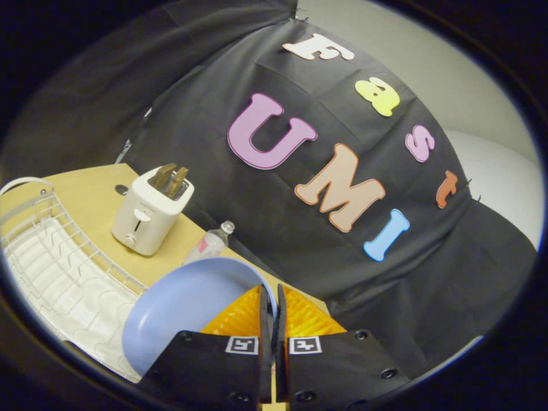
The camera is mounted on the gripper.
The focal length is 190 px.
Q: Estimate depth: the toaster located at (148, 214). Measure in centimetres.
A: 32 cm or so.
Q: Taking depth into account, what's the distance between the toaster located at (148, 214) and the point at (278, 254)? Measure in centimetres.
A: Around 61 cm, point to point.
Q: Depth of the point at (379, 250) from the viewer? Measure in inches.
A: Roughly 32 in from the viewpoint.
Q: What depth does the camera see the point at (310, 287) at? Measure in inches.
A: About 32 in from the camera.
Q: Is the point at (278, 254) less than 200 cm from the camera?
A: Yes.
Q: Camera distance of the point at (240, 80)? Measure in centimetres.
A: The camera is 64 cm from the point at (240, 80).
